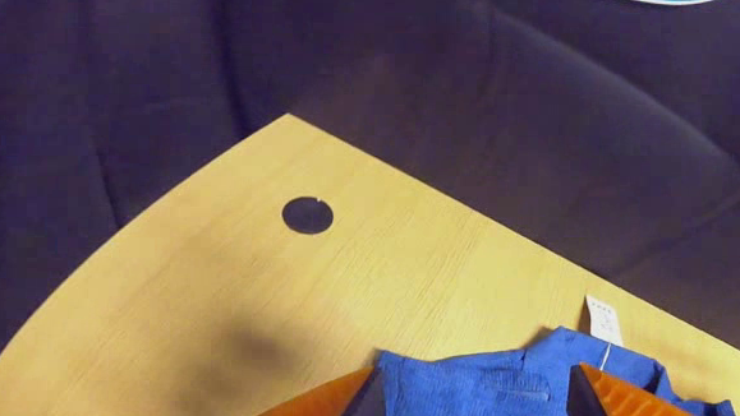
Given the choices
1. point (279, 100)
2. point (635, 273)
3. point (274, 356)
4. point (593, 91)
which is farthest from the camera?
point (279, 100)

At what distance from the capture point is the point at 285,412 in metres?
0.113

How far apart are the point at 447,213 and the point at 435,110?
16.6 cm

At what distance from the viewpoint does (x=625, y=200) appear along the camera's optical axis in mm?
361

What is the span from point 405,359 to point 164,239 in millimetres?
307

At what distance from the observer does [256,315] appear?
1.268 ft

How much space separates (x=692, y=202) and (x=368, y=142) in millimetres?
381

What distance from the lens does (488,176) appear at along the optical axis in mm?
441

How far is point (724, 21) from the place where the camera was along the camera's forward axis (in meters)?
0.191

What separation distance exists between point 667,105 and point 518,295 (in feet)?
0.984

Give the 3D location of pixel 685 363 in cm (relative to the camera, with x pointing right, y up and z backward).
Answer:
(40.9, -23.9, -38.6)

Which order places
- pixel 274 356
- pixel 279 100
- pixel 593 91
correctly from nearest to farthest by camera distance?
pixel 593 91 → pixel 274 356 → pixel 279 100

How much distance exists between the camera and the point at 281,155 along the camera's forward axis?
0.562 metres

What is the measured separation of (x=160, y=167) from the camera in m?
0.723

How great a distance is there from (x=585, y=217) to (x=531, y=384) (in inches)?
8.59

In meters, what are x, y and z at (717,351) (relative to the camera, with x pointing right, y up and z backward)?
(0.499, -0.243, -0.404)

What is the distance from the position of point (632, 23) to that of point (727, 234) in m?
0.270

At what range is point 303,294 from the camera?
0.418 metres

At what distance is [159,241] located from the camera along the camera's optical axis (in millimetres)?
427

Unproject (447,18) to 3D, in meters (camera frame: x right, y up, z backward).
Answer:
(0.059, 0.196, -0.330)

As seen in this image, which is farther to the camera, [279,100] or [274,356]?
[279,100]

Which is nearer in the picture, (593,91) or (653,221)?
(593,91)

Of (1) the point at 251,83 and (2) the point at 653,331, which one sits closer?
(2) the point at 653,331
